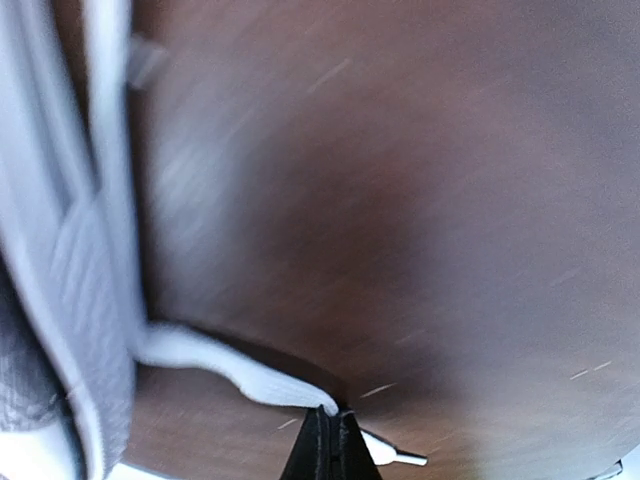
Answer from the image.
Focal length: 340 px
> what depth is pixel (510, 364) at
about 0.084 meters
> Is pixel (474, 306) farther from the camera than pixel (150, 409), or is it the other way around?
pixel (150, 409)
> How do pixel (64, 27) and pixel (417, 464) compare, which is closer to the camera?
pixel (64, 27)
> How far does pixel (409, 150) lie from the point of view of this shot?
about 0.055 meters
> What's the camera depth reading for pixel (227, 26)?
about 0.044 meters
